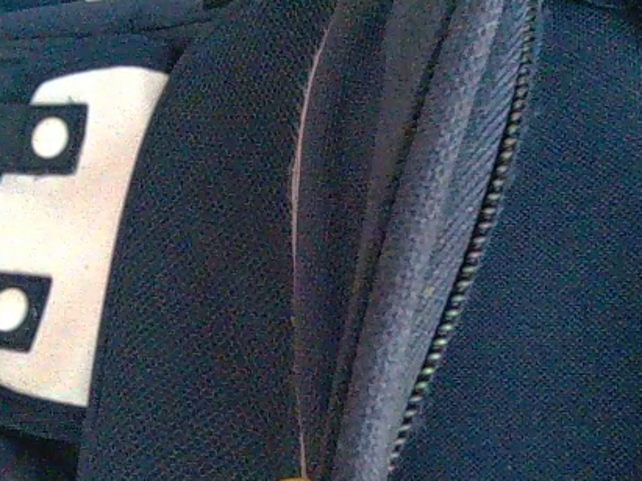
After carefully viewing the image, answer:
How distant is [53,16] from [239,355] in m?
0.167

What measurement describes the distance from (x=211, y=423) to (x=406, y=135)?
0.287 ft

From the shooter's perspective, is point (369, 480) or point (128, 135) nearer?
point (369, 480)

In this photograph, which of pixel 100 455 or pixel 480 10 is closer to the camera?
pixel 480 10

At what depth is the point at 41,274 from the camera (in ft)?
0.637

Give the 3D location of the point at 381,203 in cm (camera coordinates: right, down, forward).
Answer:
(0.8, -0.4, 7.8)

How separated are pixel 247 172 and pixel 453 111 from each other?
0.290 feet

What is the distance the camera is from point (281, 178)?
0.153 m

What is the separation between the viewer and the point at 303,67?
0.156 metres

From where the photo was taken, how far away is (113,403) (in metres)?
0.146

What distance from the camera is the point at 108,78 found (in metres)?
0.213

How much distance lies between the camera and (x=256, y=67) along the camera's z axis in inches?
6.55

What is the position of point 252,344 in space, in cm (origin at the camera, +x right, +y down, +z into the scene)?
(-1.6, 2.4, 14.2)

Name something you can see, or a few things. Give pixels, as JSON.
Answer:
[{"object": "zip", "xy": [460, 303]}]

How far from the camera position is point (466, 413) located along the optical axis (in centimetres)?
13.6

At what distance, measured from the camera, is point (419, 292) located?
0.237ft

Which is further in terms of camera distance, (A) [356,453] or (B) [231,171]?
(B) [231,171]

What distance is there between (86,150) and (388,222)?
6.27 inches
